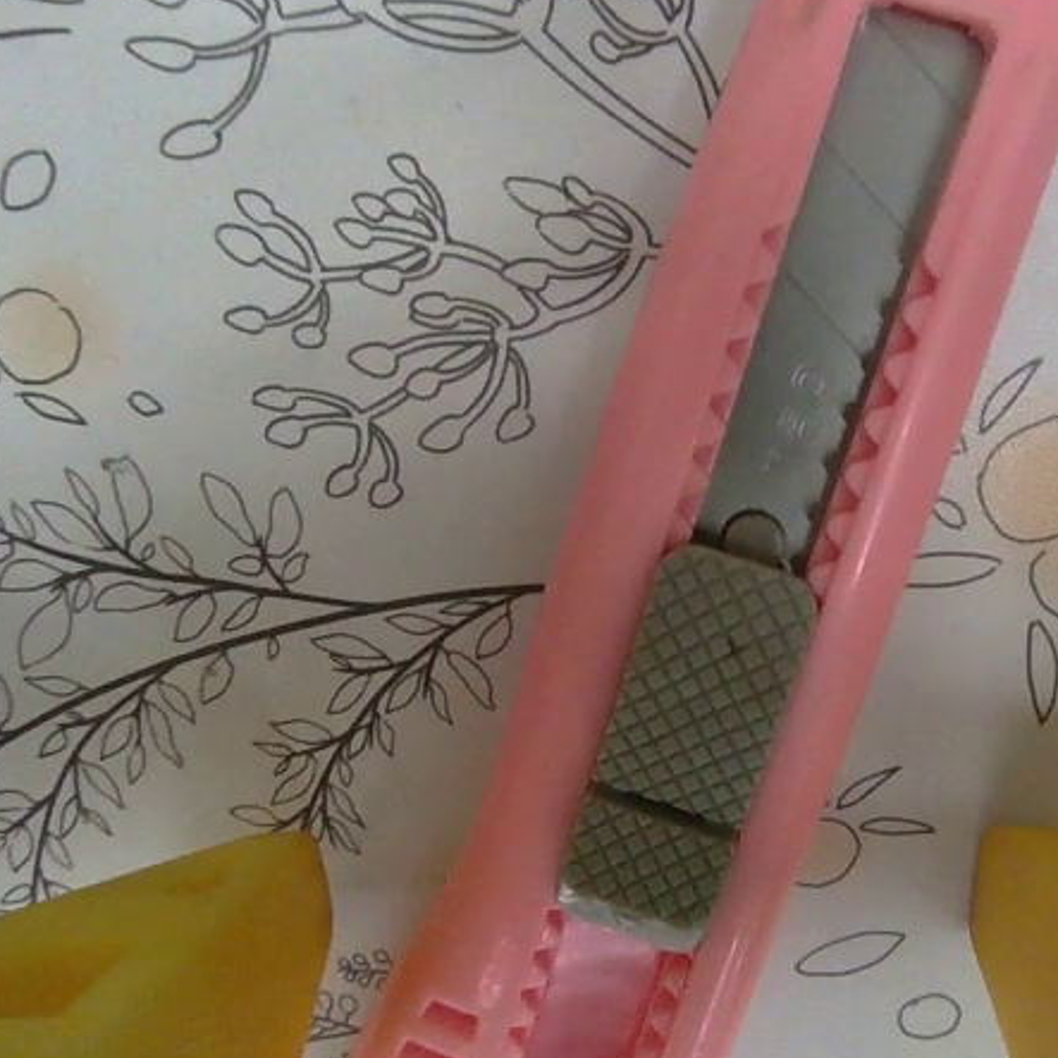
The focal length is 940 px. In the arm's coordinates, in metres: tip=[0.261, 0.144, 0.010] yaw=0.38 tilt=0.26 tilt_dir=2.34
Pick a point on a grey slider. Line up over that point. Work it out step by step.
Grey slider: at (693, 665)
Spot straight below the gripper: (654, 875)
Offset right in the picture ≈ 0.004 m
Offset up in the picture ≈ 0.026 m
Picture right, in the arm's axes = (cos(yaw), sin(yaw)) = (cos(0.38), sin(0.38)) = (0.929, 0.371)
Picture up, in the arm's axes = (-sin(yaw), cos(yaw)) = (-0.371, 0.929)
Move = offset right × picture right + offset up × picture up = 0.004 × (0.929, 0.371) + 0.026 × (-0.371, 0.929) = (-0.006, 0.026) m
Target = tip + move = (0.261, 0.144) + (-0.006, 0.026) = (0.255, 0.170) m
Length of the move = √((-0.006)² + 0.026²) = 0.027 m
Lined up before the move (within 0.02 m)? 0.027 ≥ 0.02, so no
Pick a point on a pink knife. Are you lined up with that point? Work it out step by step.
Pink knife: at (755, 545)
Spot straight below the gripper: (654, 875)
Offset right in the picture ≈ 0.009 m
Offset up in the picture ≈ 0.035 m
Picture right, in the arm's axes = (cos(yaw), sin(yaw)) = (cos(0.38), sin(0.38)) = (0.929, 0.371)
Picture up, in the arm's axes = (-sin(yaw), cos(yaw)) = (-0.371, 0.929)
Move = offset right × picture right + offset up × picture up = 0.009 × (0.929, 0.371) + 0.035 × (-0.371, 0.929) = (-0.005, 0.036) m
Target = tip + move = (0.261, 0.144) + (-0.005, 0.036) = (0.256, 0.180) m
Length of the move = √((-0.005)² + 0.036²) = 0.036 m
Lined up (within 0.02 m)? 0.036 ≥ 0.02, so no
